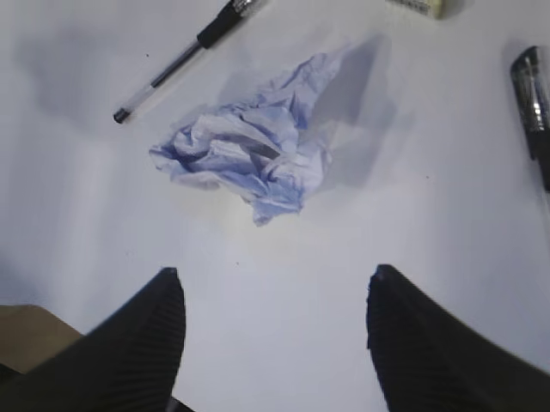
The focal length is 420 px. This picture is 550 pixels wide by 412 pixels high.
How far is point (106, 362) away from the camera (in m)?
0.073

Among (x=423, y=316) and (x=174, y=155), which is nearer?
(x=423, y=316)

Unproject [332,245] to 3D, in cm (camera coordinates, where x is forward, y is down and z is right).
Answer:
(25.2, 3.3, 3.3)

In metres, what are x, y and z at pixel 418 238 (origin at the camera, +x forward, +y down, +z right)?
(0.232, 0.026, 0.078)

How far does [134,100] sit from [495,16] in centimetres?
22.4

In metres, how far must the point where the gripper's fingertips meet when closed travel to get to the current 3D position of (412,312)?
0.043

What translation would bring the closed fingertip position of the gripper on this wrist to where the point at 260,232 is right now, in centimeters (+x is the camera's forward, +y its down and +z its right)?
(14.8, 0.1, -0.9)

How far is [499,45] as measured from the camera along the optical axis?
0.681 ft

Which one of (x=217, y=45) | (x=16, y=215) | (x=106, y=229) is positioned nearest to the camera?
(x=217, y=45)

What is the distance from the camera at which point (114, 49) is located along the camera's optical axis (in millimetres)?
296

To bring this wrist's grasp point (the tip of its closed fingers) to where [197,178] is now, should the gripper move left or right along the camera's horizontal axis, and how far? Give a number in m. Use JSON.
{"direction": "left", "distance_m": 0.041}

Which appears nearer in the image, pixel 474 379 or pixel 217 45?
pixel 474 379

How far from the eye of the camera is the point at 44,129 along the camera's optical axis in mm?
331

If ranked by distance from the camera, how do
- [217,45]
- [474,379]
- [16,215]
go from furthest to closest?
1. [16,215]
2. [217,45]
3. [474,379]

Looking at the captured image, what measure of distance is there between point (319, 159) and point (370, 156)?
0.162 feet

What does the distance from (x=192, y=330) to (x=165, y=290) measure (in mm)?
215

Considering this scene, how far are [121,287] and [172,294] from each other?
239 millimetres

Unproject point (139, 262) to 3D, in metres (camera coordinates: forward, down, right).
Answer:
(0.311, 0.053, -0.100)

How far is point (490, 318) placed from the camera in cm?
22.3

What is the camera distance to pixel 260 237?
0.270m

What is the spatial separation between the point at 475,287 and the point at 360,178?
3.28 inches

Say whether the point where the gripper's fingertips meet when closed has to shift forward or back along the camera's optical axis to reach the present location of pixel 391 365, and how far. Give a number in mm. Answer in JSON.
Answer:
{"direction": "back", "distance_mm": 22}

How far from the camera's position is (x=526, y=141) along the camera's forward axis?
0.207 metres

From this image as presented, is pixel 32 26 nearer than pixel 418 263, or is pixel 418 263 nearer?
pixel 418 263

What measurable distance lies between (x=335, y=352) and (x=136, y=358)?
199 mm

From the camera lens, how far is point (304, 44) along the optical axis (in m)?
0.244

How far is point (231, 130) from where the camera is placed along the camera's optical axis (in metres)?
0.212
